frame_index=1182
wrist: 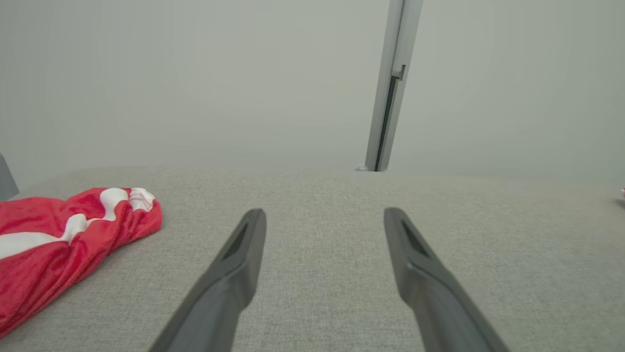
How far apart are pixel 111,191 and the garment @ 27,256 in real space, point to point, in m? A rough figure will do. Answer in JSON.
{"answer_m": 0.10}
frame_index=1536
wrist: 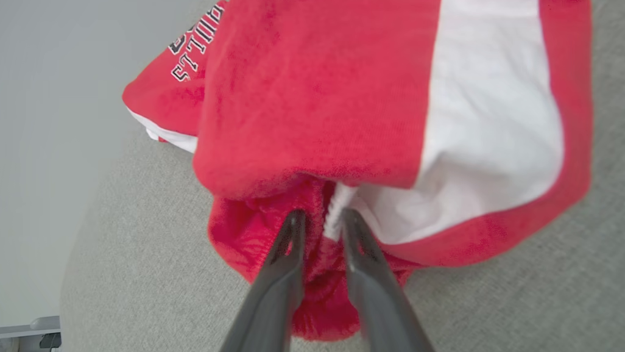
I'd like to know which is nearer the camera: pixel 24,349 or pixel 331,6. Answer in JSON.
{"answer": "pixel 331,6"}
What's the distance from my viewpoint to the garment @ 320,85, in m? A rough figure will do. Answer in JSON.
{"answer_m": 0.10}
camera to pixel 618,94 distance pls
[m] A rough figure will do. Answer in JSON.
{"answer_m": 0.10}
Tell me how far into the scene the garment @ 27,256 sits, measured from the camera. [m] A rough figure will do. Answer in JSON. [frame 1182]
{"answer_m": 0.21}
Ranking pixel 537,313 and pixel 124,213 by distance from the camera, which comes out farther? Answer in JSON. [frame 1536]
{"answer": "pixel 124,213"}
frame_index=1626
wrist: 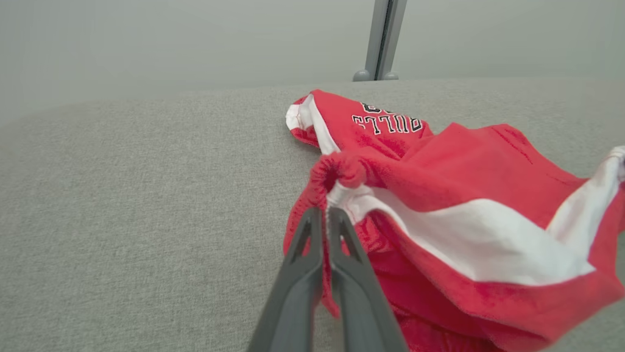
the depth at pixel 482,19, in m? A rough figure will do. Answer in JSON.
{"answer_m": 0.65}
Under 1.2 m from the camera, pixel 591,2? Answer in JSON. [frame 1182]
{"answer": true}
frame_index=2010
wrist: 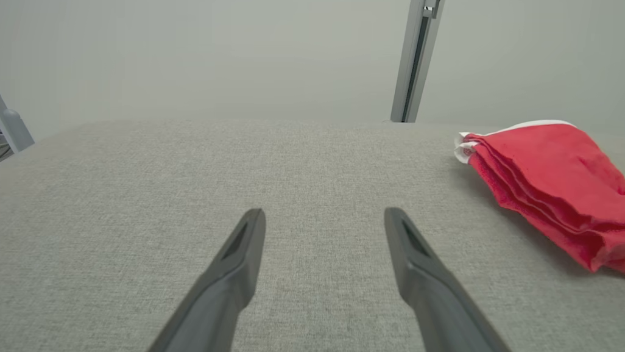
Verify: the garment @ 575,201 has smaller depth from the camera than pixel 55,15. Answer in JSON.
{"answer": true}
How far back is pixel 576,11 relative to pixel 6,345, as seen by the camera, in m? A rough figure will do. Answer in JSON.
{"answer_m": 0.42}
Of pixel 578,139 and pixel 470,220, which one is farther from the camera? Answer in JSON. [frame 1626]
{"answer": "pixel 578,139"}
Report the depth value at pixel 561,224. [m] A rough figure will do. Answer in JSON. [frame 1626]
{"answer_m": 0.18}
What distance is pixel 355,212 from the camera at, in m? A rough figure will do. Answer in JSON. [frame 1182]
{"answer_m": 0.35}
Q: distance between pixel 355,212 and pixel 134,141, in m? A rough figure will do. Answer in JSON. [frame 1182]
{"answer_m": 0.66}
